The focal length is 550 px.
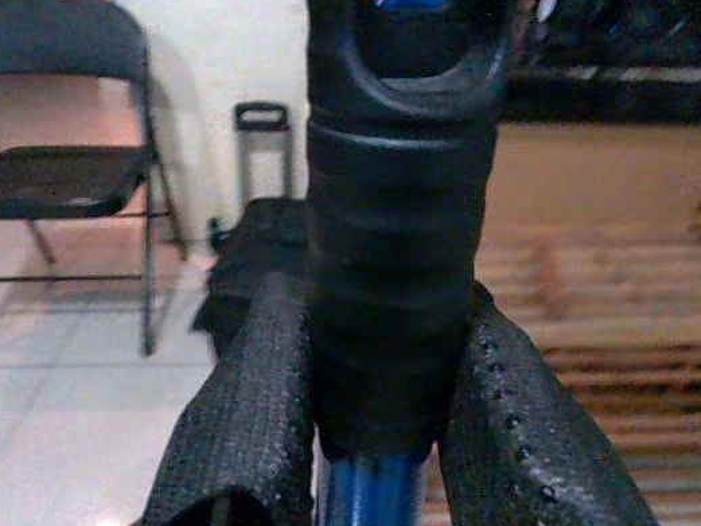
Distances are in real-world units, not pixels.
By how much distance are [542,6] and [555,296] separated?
502mm

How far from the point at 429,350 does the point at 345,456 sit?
0.025 m

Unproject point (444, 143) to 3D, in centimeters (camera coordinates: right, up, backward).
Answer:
(1.1, 1.4, -6.3)

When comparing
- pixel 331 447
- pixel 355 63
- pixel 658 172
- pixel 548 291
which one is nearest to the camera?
pixel 355 63

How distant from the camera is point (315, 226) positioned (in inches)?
2.85

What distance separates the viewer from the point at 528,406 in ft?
0.211

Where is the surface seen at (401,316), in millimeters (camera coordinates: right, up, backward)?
(7, -7, -71)

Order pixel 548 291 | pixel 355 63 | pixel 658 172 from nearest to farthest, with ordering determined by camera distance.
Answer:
pixel 355 63, pixel 548 291, pixel 658 172

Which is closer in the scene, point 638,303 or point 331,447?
point 331,447

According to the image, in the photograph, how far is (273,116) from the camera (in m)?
1.460

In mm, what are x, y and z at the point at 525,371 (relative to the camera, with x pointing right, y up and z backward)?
(22, -14, -71)

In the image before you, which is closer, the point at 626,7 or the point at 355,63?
the point at 355,63

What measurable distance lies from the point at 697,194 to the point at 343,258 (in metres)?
1.027

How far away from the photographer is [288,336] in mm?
78

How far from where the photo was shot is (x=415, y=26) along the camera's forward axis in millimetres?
63

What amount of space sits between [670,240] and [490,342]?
0.896 m

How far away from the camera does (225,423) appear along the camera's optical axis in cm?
6.1

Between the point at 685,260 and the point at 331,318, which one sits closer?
the point at 331,318

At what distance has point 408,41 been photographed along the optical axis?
0.209 ft

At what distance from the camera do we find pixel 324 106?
0.066 metres

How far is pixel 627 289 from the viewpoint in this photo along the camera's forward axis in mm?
715

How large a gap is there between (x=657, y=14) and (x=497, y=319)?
1062 mm

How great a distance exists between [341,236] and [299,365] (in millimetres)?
19
